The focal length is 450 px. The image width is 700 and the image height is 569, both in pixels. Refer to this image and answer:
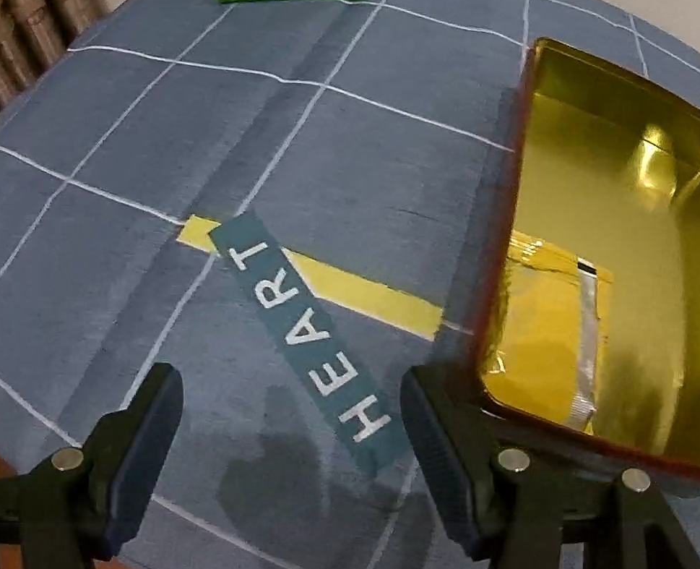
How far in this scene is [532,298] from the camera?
188mm

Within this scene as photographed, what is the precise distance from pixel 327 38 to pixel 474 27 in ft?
0.414

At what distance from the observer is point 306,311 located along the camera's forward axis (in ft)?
0.666

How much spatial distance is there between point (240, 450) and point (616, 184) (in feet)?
0.868

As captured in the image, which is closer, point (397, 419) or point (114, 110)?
point (397, 419)

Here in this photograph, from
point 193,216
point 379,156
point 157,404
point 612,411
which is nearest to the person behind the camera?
point 157,404

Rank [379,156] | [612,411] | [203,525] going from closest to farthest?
[203,525] → [612,411] → [379,156]

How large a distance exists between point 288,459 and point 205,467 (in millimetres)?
35

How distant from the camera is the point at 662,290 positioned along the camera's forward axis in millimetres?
214

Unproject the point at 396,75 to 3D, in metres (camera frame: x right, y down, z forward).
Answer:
(0.035, -0.141, 0.278)

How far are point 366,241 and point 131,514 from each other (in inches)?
6.83

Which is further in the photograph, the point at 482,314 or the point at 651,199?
the point at 651,199

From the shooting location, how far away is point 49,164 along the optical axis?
240mm

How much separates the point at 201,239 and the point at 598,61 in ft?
0.895

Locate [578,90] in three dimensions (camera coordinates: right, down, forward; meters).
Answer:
(0.164, -0.129, 0.257)

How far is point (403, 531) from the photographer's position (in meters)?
0.162

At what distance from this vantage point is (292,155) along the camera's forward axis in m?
0.242

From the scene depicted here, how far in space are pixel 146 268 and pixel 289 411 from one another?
102 mm

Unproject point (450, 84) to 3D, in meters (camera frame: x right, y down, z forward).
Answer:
(0.072, -0.135, 0.277)

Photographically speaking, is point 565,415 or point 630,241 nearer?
point 565,415

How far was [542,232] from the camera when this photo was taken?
0.225 meters

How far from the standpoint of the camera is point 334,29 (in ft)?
0.990

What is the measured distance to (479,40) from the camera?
304 millimetres
